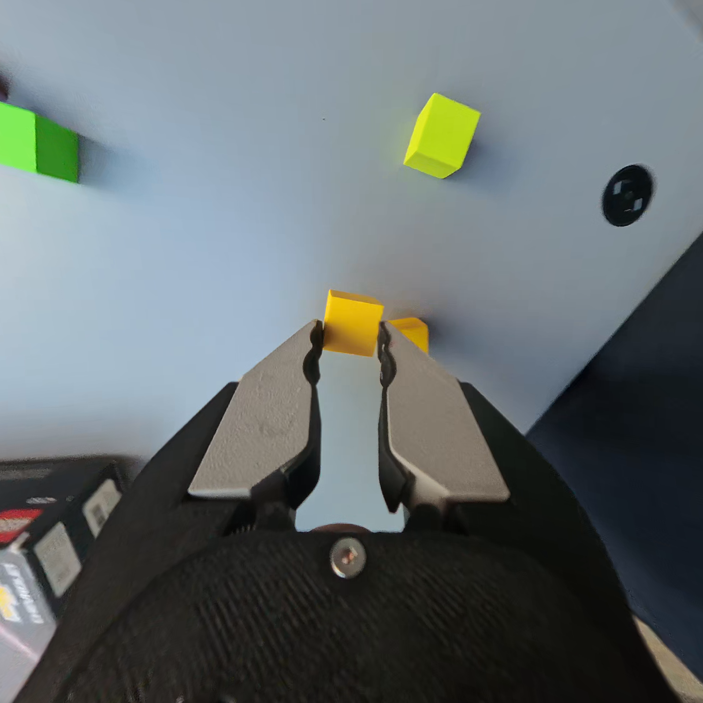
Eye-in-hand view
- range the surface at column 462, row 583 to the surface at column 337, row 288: 16.8cm
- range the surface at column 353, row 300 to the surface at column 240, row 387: 6.3cm
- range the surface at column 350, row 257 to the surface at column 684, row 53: 21.8cm
